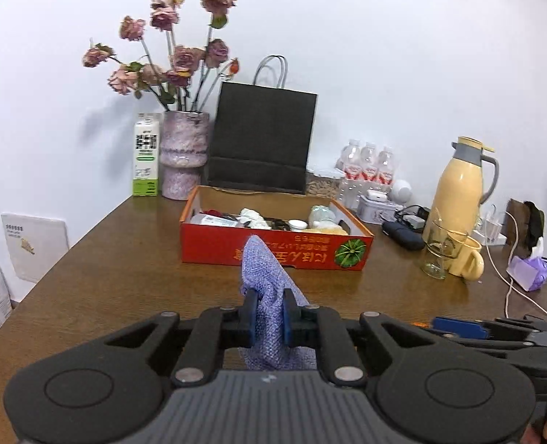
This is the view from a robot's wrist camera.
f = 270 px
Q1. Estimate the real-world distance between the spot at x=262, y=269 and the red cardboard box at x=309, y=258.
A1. 31.7 cm

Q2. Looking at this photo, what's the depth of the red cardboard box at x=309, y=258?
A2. 45.1 cm

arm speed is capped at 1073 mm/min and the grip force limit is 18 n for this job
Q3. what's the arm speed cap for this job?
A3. 1073 mm/min

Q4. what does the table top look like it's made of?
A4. it looks like brown wood, or something with a wood-grain finish.

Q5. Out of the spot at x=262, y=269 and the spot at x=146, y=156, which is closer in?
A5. The spot at x=262, y=269

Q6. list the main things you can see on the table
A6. open red box, vase of flowers, black bag, plastic bottles, yellow jug, yellow mug, clear glass, crumpled cloth-like item

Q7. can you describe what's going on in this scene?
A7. black gripper fingers are reaching over a brown table, with a crumpled pale purple-blue cloth-like item right by their tips. behind it there's an open box full of odds and ends, a black bag and a vase of flowers. a yellow jug and some cups sit off to the right, against a plain white wall.

